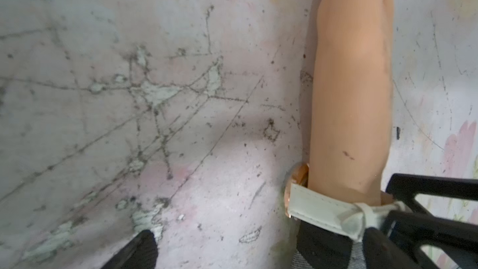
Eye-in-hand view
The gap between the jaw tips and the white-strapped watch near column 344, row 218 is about 4.5 centimeters.
